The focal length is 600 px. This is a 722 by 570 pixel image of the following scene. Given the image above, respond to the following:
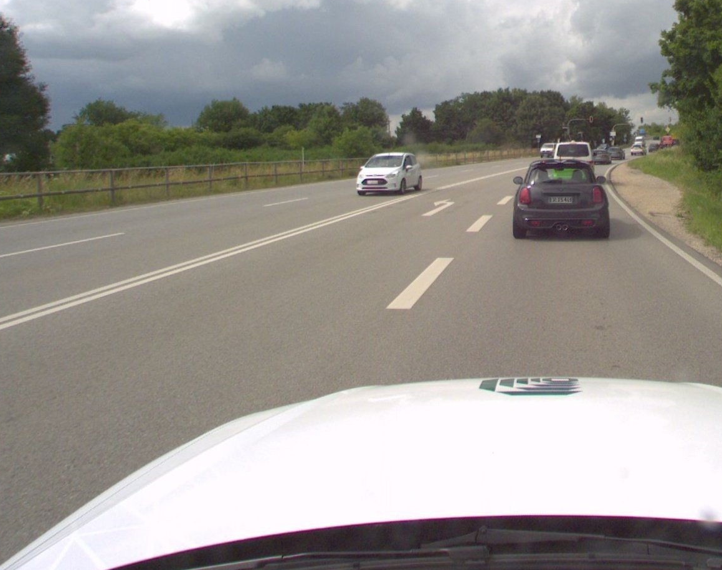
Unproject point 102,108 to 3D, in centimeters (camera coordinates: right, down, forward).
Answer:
(-2639, -1881, 7070)

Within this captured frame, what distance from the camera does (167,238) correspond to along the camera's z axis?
42.3 ft

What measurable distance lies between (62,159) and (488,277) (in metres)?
51.3

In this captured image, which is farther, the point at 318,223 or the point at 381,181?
the point at 381,181

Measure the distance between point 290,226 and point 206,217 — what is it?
3600mm

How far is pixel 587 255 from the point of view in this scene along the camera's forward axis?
8587 millimetres

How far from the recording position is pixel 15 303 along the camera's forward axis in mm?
7846

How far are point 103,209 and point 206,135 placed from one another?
68107 mm

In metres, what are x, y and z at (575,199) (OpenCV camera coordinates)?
(3.59, -1.32, 9.66)

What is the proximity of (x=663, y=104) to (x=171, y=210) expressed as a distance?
19.2 metres

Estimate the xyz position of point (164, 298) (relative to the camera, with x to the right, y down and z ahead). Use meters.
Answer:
(-2.02, 0.07, 7.55)

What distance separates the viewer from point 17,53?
146ft

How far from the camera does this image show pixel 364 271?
8.34m

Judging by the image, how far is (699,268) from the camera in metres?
7.07

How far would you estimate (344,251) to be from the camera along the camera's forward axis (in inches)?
395

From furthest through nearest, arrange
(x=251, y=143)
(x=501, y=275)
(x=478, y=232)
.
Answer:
(x=251, y=143), (x=478, y=232), (x=501, y=275)

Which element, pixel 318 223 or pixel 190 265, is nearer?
pixel 190 265

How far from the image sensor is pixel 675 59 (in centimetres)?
2231

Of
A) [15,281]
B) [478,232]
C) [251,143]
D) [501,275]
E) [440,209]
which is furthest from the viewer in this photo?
[251,143]

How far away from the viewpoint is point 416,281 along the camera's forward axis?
740 cm

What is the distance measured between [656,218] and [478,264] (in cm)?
666

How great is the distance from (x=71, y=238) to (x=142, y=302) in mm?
7422
